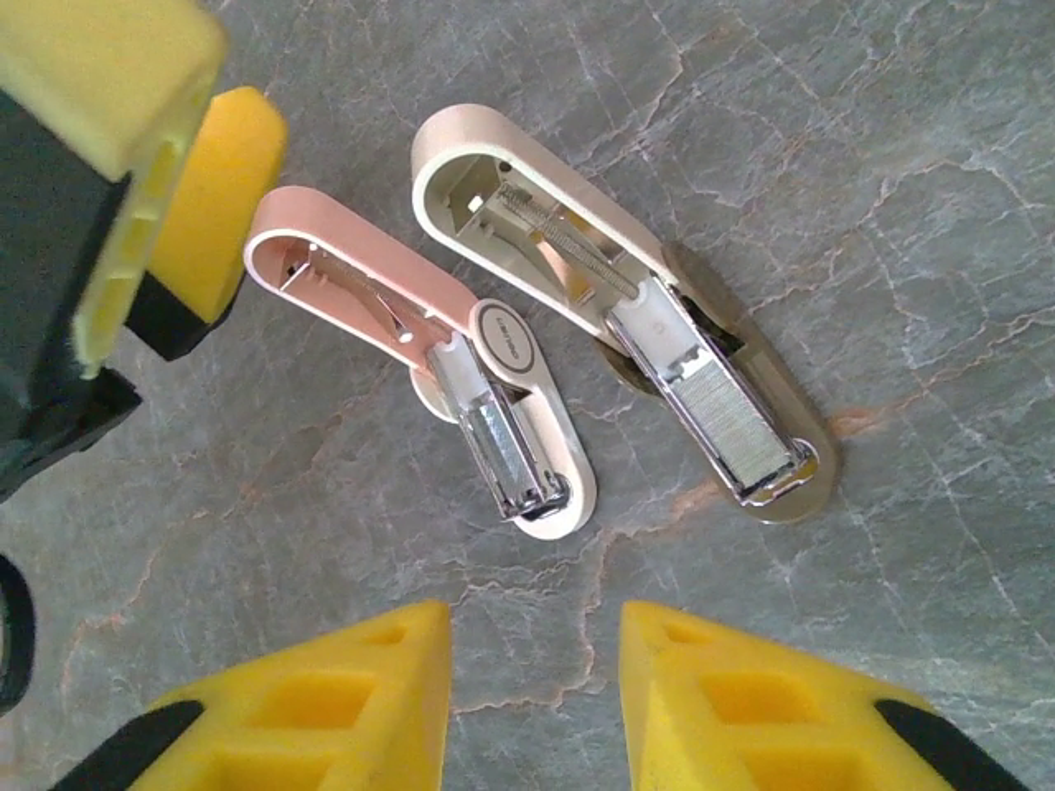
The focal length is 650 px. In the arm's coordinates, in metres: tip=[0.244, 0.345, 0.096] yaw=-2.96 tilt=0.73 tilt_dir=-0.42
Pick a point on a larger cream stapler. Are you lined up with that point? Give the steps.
Larger cream stapler: pixel (544, 205)
Going straight down, the gripper lands at: (728, 518)
Offset right in the picture: about -0.020 m
Offset up in the picture: about 0.069 m
Picture right, in the arm's axes = (cos(yaw), sin(yaw)) = (cos(-2.96), sin(-2.96)) = (-0.984, -0.181)
Picture up, in the arm's axes = (-sin(yaw), cos(yaw)) = (0.181, -0.984)
Move = offset right * picture right + offset up * picture up = -0.020 * (-0.984, -0.181) + 0.069 * (0.181, -0.984) = (0.032, -0.064) m
Goal = tip + move = (0.244, 0.345) + (0.032, -0.064) = (0.276, 0.281) m
Length of the move = sqrt(0.032^2 + (-0.064)^2) = 0.072 m
Lined up (within 0.02 m)? 0.072 >= 0.02, so no
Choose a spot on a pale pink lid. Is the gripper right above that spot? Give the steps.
Pale pink lid: pixel (338, 272)
Going straight down, the gripper lands at: (728, 518)
Offset right in the picture: about -0.081 m
Offset up in the picture: about 0.060 m
Picture right, in the arm's axes = (cos(yaw), sin(yaw)) = (cos(-2.96), sin(-2.96)) = (-0.984, -0.181)
Picture up, in the arm's axes = (-sin(yaw), cos(yaw)) = (0.181, -0.984)
Move = offset right * picture right + offset up * picture up = -0.081 * (-0.984, -0.181) + 0.060 * (0.181, -0.984) = (0.091, -0.044) m
Goal = tip + move = (0.244, 0.345) + (0.091, -0.044) = (0.335, 0.301) m
Length of the move = sqrt(0.091^2 + (-0.044)^2) = 0.101 m
Lined up (within 0.02 m)? 0.101 >= 0.02, so no
